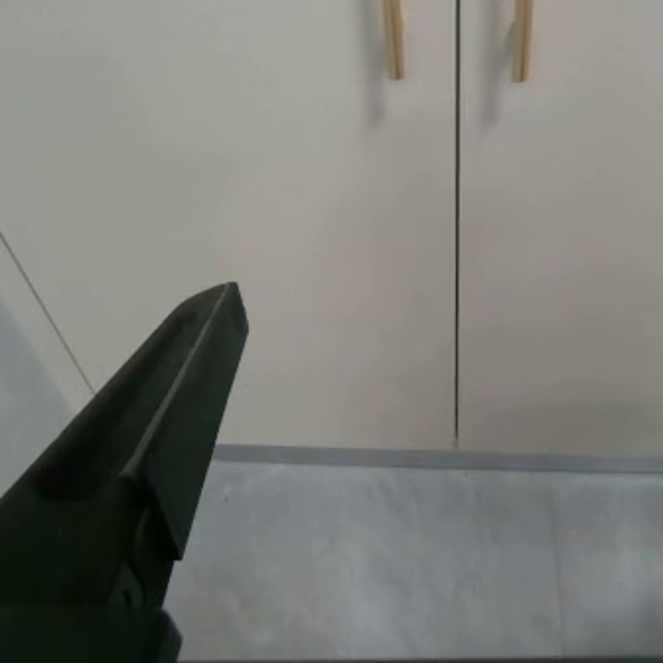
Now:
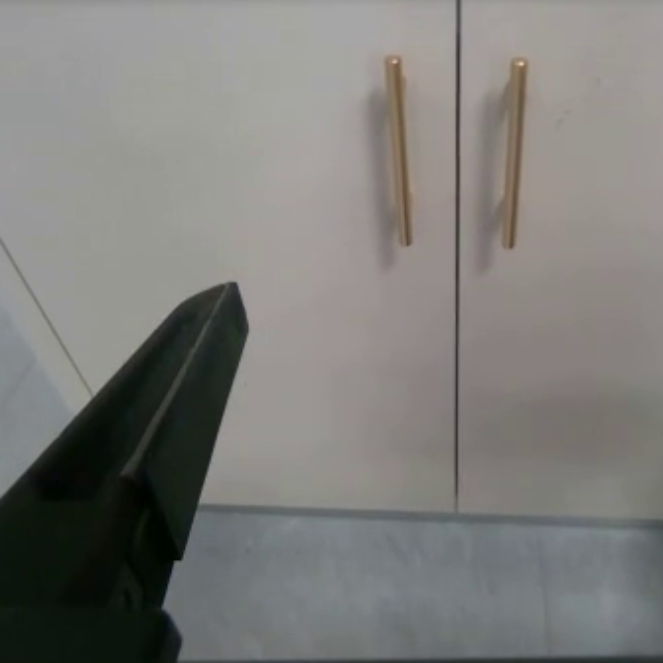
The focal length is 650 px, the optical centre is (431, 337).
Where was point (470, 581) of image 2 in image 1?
[472, 532]
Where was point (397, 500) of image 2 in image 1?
[391, 437]
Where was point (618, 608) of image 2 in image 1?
[637, 561]
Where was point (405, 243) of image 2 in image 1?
[395, 78]
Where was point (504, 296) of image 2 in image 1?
[512, 165]
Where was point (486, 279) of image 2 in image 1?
[491, 140]
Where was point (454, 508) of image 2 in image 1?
[453, 447]
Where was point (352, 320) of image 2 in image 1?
[335, 200]
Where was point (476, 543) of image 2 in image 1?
[479, 493]
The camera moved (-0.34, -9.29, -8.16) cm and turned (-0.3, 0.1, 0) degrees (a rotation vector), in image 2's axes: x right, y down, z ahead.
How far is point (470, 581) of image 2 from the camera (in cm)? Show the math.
Match in image 1: (472, 532)
Lens distortion: small
With the camera's turn undone = (472, 532) rotated by (0.3, -0.1, 0) degrees = (471, 528)
Shift in y = 528 - 581 = -53 px
Pixels from centre = 528 - 337 = 191 px
Depth = (focal length · move down - pixels from centre · move ahead) / shift = (650 · (-9.29) - 191 · (-8.16)) / (-53) = (-6038.5 - (-1558.56)) / (-53) = -4479.94 / (-53) = 84.5 cm
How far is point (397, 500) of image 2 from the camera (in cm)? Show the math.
Match in image 1: (391, 437)
Lens distortion: small
With the camera's turn undone = (391, 437) rotated by (0.3, -0.1, 0) degrees = (390, 434)
Shift in y = 434 - 500 = -66 px
Pixels from centre = 434 - 337 = 97 px
Depth = (focal length · move down - pixels from centre · move ahead) / shift = (650 · (-9.29) - 97 · (-8.16)) / (-66) = (-6038.5 - (-791.52)) / (-66) = -5246.98 / (-66) = 79.5 cm
